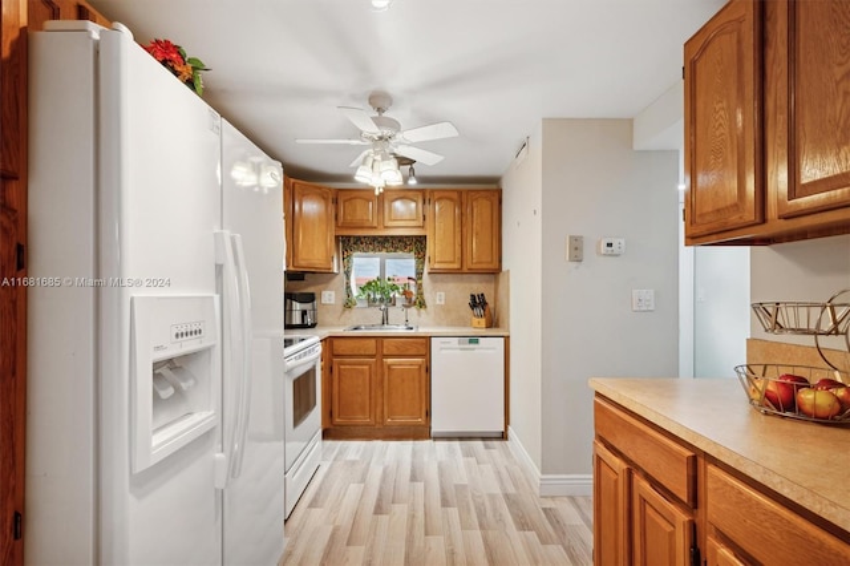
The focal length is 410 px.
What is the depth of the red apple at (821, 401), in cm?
103.7
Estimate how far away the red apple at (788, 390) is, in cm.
110.6
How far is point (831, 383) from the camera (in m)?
1.086
